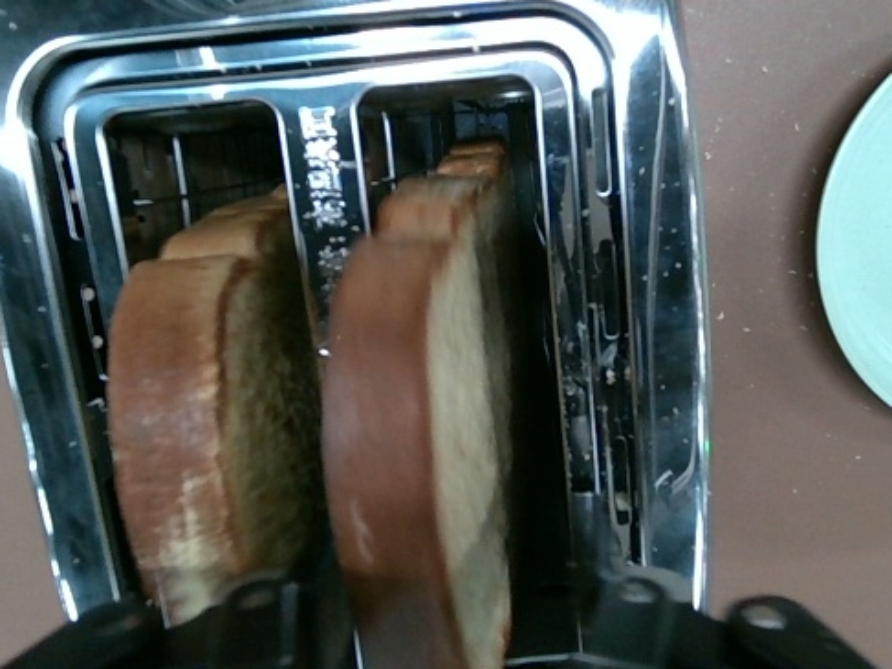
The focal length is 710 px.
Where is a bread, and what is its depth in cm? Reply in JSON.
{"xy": [215, 363], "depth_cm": 12.0}
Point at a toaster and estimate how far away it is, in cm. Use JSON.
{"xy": [222, 8], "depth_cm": 13.6}
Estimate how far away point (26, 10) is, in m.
0.137
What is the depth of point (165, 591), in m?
0.121
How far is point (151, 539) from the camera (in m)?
0.118
